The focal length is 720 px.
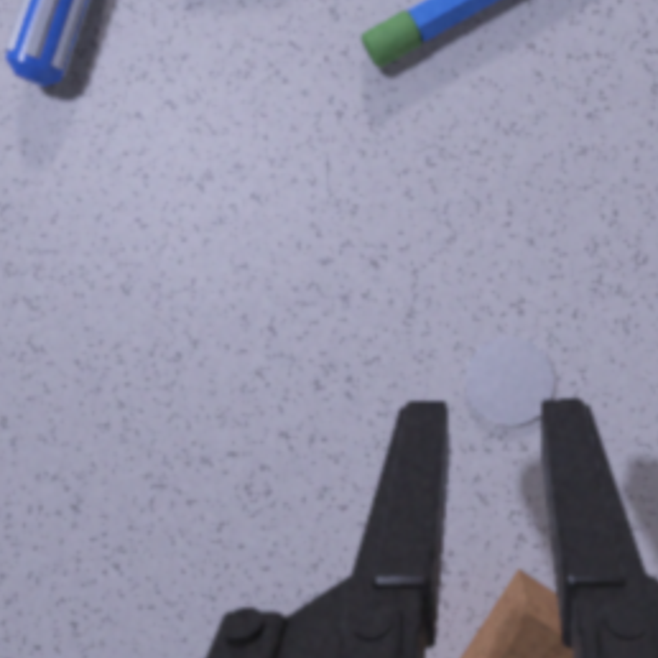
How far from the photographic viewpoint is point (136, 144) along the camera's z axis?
20.3 centimetres

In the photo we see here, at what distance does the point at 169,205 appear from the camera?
0.201 meters

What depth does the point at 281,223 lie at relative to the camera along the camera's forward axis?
195 millimetres

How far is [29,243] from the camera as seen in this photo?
207 millimetres

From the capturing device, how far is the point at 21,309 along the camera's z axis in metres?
0.208

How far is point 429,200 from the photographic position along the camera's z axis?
18.8cm
